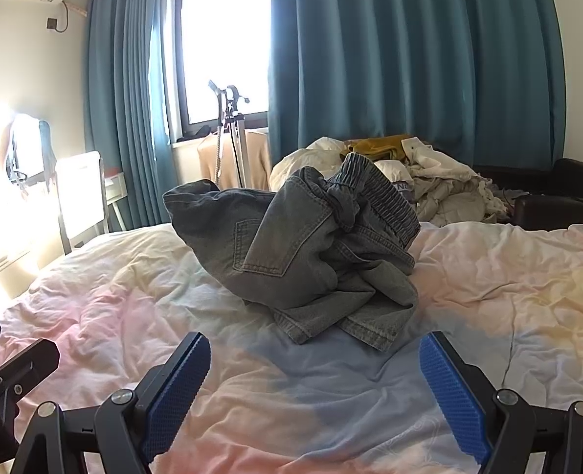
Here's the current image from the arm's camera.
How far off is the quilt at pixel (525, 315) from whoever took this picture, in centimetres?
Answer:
about 33.2 centimetres
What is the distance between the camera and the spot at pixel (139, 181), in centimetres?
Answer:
about 171.7 centimetres
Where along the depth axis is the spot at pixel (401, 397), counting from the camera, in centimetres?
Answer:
about 25.7 centimetres
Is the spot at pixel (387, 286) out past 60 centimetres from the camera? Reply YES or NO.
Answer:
NO
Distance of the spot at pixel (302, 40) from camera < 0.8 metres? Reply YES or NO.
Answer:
NO
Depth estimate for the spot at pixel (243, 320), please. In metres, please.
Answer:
about 0.414 metres
